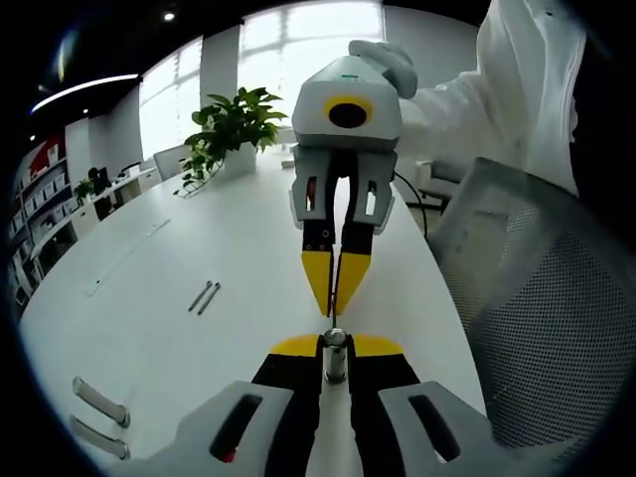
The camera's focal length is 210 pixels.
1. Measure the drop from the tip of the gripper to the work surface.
~5.8 centimetres.
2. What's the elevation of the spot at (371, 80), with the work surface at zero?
~19.8 centimetres.
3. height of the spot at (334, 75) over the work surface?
~20.1 centimetres.
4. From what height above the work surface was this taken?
~16.9 centimetres.
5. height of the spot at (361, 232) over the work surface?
~9.8 centimetres.
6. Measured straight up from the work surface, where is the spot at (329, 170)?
~13.5 centimetres.
